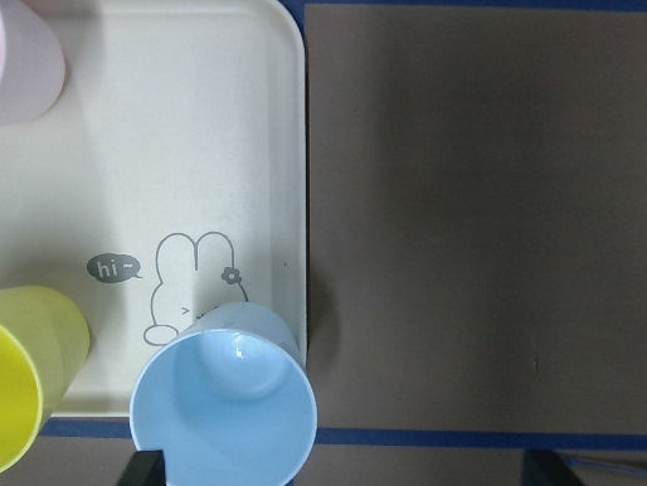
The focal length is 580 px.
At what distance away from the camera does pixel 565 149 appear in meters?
0.309

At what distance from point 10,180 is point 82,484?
17.5 centimetres

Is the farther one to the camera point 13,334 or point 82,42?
point 82,42

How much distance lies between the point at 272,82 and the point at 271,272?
9.8 centimetres

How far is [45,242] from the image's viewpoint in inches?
12.03

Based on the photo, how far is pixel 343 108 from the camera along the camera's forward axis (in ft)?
0.991

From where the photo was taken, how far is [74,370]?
11.23 inches

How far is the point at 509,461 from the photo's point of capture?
0.334 meters

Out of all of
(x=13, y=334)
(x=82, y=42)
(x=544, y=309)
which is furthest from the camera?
(x=544, y=309)

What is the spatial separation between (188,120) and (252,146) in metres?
0.035

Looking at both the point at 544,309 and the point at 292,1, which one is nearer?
the point at 292,1

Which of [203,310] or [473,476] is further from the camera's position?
[473,476]

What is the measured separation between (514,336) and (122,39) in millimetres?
258

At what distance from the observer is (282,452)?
252mm

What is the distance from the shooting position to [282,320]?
0.310 m

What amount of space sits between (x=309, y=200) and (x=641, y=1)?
0.194m

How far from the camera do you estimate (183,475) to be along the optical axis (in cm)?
24.5

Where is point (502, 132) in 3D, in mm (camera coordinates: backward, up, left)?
(-306, 57, -93)

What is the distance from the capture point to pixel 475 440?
332 mm

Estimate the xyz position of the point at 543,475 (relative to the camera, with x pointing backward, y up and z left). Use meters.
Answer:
(-0.134, -0.053, -0.050)

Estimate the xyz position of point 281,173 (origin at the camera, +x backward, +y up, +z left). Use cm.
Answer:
(-30.3, 3.6, 2.2)

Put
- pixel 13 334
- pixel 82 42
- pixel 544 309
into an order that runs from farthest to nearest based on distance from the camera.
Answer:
pixel 544 309, pixel 82 42, pixel 13 334

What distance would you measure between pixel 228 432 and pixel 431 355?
0.118 m
